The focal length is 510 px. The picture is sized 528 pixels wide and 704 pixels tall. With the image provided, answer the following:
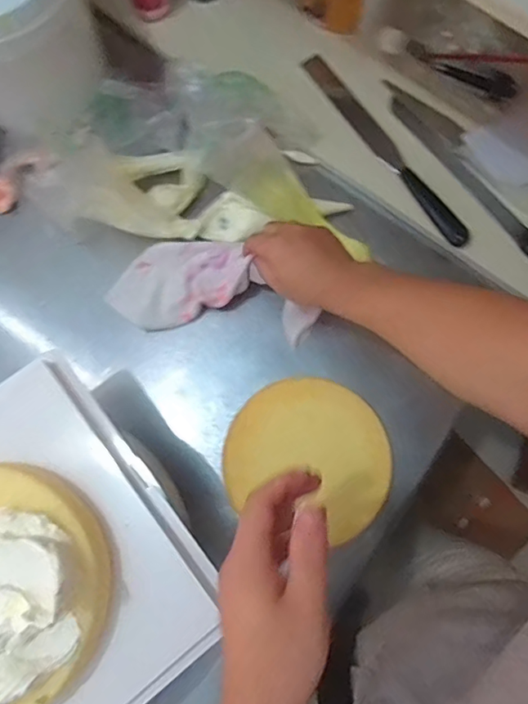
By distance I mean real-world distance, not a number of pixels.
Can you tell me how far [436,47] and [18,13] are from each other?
48.6 centimetres

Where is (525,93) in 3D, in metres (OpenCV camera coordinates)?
(0.332, -0.328, 0.626)

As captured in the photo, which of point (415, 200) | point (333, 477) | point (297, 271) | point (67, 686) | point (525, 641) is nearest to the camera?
point (525, 641)

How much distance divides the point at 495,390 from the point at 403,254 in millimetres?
334

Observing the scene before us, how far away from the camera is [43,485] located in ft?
1.357

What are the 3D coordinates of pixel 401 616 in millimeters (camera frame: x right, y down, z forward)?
(127, 240, 477)

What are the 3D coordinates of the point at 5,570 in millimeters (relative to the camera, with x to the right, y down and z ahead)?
(-178, 150, 371)

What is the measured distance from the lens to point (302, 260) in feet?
1.611

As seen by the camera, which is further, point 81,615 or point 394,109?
point 394,109

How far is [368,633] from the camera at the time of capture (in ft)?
1.590

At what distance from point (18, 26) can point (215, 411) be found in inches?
17.66

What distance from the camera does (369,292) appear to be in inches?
17.39

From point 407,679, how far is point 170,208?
1.721ft

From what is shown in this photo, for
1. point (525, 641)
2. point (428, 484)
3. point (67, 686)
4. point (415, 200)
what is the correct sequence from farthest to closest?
point (428, 484)
point (415, 200)
point (67, 686)
point (525, 641)

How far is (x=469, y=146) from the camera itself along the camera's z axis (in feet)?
2.061

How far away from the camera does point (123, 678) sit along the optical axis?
49.9 centimetres

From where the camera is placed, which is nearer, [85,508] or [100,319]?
[85,508]

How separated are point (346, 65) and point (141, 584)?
66.1cm

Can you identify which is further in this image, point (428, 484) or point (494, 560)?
point (428, 484)

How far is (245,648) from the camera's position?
29.2 centimetres

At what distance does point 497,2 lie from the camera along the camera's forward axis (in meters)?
0.380

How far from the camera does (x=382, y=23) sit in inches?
25.21

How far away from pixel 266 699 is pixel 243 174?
1.515ft
